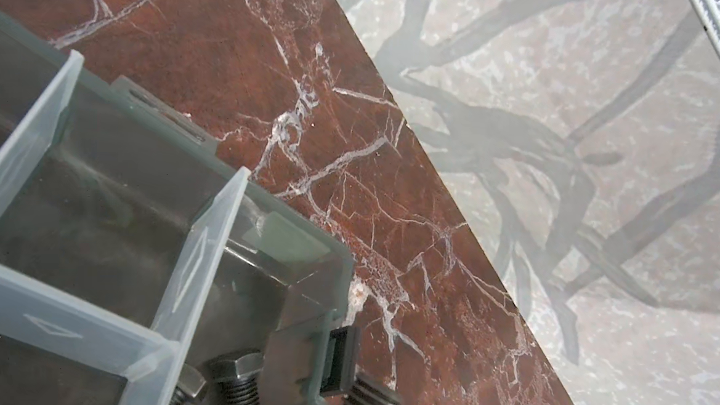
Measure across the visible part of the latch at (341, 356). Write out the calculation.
Physical span ~ 2.7 cm
Opposite edges: (335, 395), (346, 326)
Span in the image = sqrt((346 - 335)**2 + (395 - 326)**2) = 70 px
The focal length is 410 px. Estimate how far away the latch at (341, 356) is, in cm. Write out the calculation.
Distance = focal length * physical span / span in the image = 410 * 2.7 / 70 = 15.8 cm
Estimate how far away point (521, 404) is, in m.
0.352
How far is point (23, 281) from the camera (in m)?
0.104
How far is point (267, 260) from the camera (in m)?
0.215
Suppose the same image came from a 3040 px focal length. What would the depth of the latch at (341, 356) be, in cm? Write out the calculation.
Distance = focal length * physical span / span in the image = 3040 * 2.7 / 70 = 117.3 cm
